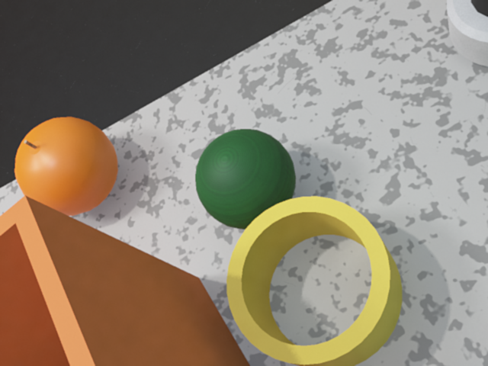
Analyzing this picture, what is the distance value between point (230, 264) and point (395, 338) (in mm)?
106

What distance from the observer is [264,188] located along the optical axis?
1.083 feet

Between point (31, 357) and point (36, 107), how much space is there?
1.244 meters

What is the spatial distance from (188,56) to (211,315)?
1040 mm

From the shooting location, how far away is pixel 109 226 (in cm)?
43.4

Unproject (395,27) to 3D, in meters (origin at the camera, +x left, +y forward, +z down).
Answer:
(-0.111, 0.398, -0.114)

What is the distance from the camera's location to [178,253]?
0.399 metres

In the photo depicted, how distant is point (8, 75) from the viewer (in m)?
1.553

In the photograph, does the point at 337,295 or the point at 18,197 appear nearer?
the point at 337,295

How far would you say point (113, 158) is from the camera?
421 millimetres

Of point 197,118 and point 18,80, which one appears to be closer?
point 197,118

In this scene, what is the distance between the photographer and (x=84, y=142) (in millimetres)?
398

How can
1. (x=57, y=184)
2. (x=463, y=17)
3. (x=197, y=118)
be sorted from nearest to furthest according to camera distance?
1. (x=463, y=17)
2. (x=57, y=184)
3. (x=197, y=118)

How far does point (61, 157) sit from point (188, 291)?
0.137 m

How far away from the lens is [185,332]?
292 millimetres

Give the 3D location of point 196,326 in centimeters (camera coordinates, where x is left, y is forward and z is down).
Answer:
(2.7, 31.2, 8.3)

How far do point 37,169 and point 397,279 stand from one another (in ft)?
0.844

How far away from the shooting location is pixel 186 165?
0.426 meters

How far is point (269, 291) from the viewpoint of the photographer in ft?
1.184

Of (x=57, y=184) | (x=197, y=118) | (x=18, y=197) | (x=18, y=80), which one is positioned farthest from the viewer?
(x=18, y=80)

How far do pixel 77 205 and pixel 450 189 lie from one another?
262mm

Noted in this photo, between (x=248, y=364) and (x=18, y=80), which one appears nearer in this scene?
(x=248, y=364)

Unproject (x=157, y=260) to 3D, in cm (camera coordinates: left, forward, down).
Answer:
(5.3, 33.4, 4.8)
